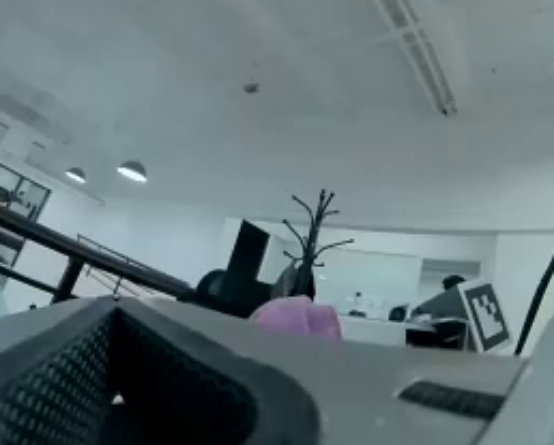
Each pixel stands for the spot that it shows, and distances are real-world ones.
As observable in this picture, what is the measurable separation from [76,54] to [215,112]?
206.1 cm

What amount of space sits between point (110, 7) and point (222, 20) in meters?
1.24

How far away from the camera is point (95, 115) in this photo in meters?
4.42

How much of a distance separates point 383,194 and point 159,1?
12.666ft

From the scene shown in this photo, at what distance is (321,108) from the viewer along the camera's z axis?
389.3cm

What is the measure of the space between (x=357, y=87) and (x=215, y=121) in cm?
187.6

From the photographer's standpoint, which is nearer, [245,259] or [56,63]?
[56,63]

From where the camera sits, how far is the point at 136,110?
4.24 meters

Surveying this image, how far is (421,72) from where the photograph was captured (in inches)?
121.65

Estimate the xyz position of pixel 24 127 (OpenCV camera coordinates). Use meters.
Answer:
(-4.849, -1.702, 4.888)

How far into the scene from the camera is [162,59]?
328.8cm

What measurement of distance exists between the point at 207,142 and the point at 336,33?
2.58 m

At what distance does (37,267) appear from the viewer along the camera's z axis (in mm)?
6187

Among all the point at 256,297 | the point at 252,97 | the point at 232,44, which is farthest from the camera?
the point at 252,97

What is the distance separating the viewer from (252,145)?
4663 mm

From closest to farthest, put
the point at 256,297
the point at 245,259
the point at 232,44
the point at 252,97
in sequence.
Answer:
the point at 256,297, the point at 232,44, the point at 252,97, the point at 245,259

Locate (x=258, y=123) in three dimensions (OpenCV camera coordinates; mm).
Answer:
(-188, -1261, 4242)

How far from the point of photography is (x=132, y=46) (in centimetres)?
309.5

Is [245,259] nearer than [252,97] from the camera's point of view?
No

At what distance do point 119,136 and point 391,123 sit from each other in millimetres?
4067

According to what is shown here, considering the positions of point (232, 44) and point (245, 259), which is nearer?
point (232, 44)

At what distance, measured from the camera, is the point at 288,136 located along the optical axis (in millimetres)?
4393

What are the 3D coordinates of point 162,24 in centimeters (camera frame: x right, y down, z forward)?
(-105.0, -203.6, 283.1)
